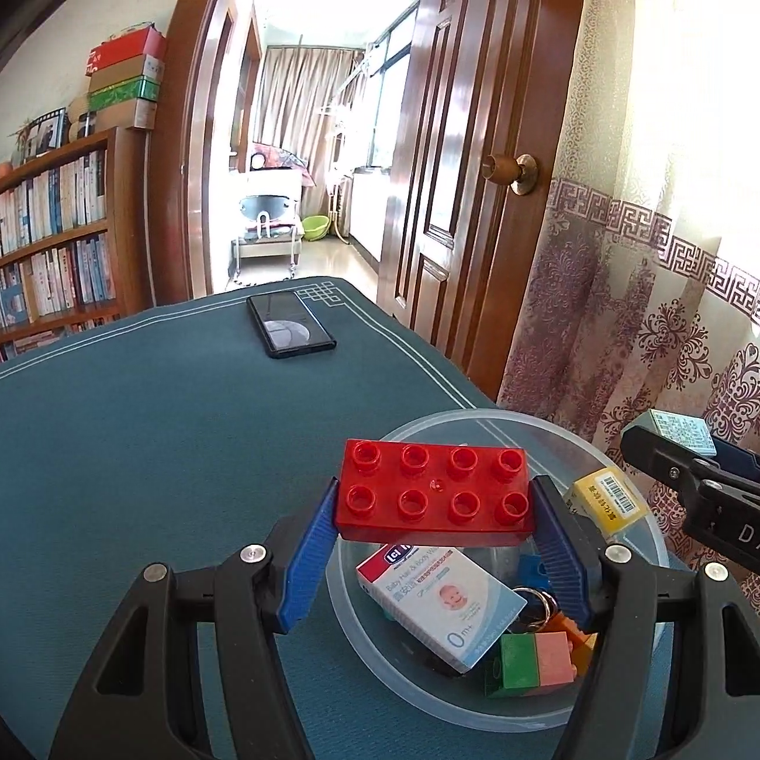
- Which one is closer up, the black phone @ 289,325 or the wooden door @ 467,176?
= black phone
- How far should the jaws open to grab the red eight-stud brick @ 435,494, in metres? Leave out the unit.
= 0.033
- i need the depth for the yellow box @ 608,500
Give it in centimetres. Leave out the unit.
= 20.0
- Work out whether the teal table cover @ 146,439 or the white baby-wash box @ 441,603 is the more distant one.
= teal table cover
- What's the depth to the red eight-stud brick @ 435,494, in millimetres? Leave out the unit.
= 107
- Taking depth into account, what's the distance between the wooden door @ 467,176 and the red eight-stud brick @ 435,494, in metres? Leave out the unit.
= 0.740
